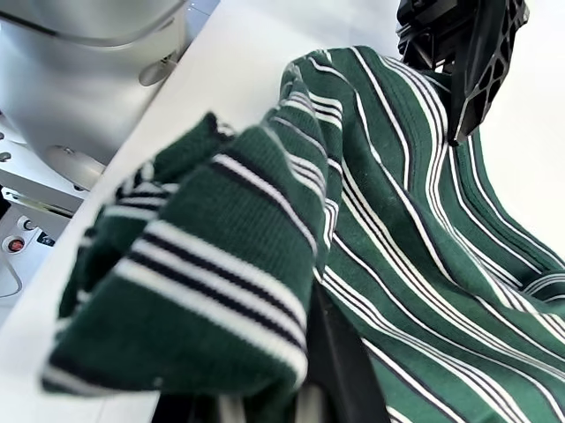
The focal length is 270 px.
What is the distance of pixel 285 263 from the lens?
0.06 m

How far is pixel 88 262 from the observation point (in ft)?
0.24

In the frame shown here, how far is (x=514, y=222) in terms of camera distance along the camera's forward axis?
0.20m

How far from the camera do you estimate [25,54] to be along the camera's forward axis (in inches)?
7.13

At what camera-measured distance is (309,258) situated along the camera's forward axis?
68 mm

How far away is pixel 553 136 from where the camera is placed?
0.27m

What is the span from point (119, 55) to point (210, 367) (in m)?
0.23

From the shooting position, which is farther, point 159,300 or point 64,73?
point 64,73

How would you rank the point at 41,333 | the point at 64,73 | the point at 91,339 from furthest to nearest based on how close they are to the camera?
the point at 64,73 > the point at 41,333 > the point at 91,339

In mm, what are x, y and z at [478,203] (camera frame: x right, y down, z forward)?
(146, -22, 197)

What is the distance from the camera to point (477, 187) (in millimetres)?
195

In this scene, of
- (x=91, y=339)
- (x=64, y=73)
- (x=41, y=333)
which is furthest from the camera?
(x=64, y=73)

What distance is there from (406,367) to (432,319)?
37mm

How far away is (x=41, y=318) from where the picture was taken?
0.453 feet

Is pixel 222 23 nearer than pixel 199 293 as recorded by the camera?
No

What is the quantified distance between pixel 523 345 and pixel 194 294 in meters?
0.20

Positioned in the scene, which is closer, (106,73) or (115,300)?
(115,300)

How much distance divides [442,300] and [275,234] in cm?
13.8

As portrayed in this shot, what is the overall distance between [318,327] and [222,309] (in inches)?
0.87

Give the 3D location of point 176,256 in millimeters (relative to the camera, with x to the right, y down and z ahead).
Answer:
(-23, 5, 60)

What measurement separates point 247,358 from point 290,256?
0.94 inches

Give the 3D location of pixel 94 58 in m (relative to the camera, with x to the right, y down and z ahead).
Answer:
(-0.129, -0.123, 0.187)

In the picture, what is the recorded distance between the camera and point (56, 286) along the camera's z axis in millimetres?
145
